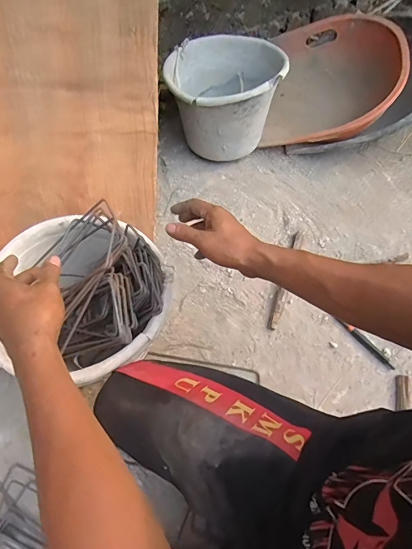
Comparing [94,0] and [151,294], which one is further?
[94,0]

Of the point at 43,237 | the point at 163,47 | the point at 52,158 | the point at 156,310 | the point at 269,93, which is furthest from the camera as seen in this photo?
the point at 163,47

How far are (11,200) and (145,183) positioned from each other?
28.1 centimetres

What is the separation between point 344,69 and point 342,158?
291 millimetres

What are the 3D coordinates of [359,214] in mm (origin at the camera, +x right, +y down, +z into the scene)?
(388, -153, 1009)

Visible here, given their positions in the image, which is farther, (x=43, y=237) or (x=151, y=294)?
(x=43, y=237)

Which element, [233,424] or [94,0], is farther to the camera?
[94,0]

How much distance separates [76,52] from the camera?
723mm

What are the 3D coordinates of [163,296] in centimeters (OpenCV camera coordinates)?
(-6.9, 3.6, 63.2)

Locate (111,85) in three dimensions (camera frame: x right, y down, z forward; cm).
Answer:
(-18.1, -36.1, 74.8)

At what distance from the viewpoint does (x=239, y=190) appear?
3.299ft

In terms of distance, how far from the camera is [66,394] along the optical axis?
0.340 meters

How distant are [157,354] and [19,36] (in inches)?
25.94

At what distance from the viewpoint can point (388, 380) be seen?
0.833 meters

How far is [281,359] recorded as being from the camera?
84.1cm

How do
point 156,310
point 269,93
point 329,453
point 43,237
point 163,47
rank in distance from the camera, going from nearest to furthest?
1. point 329,453
2. point 156,310
3. point 43,237
4. point 269,93
5. point 163,47

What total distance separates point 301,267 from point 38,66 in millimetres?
626

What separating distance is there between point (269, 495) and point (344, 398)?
415 millimetres

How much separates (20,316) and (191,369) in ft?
0.907

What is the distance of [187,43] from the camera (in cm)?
97.8

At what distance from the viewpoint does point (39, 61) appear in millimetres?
722

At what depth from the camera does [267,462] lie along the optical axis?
46.4 centimetres

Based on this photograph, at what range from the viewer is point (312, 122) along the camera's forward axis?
3.568 feet
